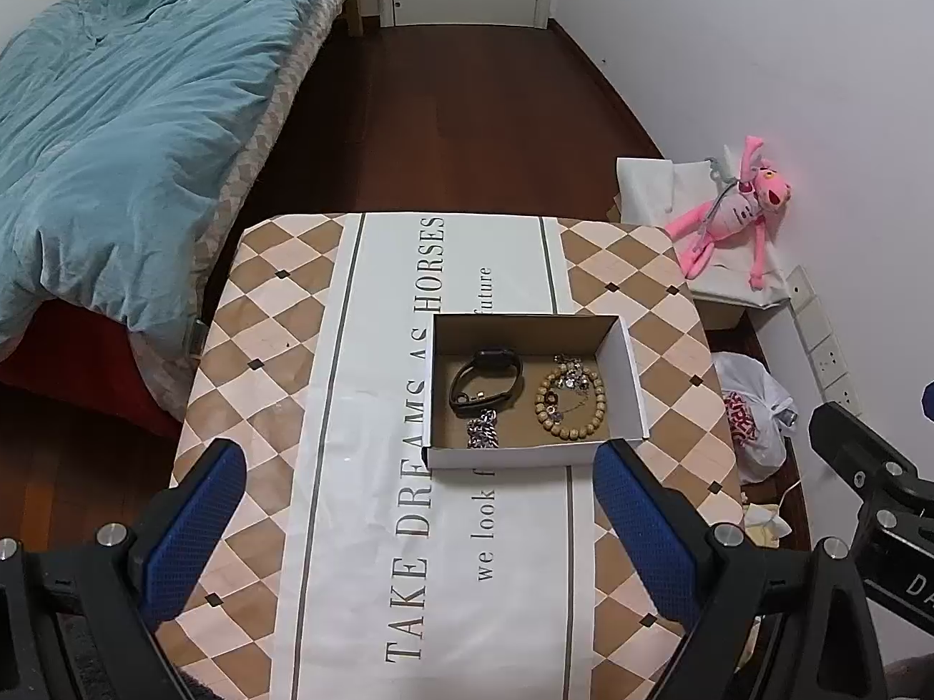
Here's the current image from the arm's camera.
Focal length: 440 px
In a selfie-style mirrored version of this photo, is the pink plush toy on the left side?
yes
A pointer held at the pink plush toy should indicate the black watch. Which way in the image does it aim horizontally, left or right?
left
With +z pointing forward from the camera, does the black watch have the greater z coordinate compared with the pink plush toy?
no
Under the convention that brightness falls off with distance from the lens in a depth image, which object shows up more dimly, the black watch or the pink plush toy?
the pink plush toy
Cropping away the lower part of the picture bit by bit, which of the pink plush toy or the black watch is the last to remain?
the pink plush toy
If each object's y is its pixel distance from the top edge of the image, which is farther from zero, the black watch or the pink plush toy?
the black watch
